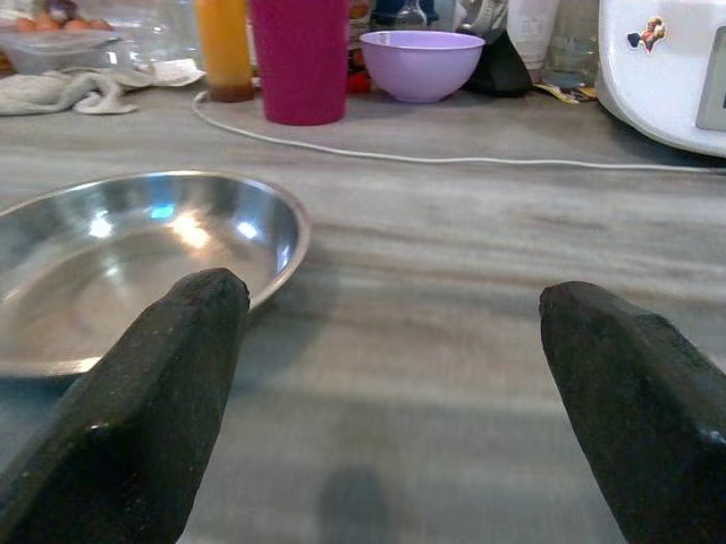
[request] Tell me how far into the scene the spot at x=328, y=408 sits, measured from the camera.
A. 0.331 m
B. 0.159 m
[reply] B
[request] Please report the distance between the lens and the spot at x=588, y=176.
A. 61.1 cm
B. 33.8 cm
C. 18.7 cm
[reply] B
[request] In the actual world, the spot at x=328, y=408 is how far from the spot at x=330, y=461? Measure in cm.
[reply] 2.0 cm
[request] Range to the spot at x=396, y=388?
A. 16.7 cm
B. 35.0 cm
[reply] A
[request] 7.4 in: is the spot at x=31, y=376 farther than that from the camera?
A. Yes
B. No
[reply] B
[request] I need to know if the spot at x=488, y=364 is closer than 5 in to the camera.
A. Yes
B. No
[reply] B
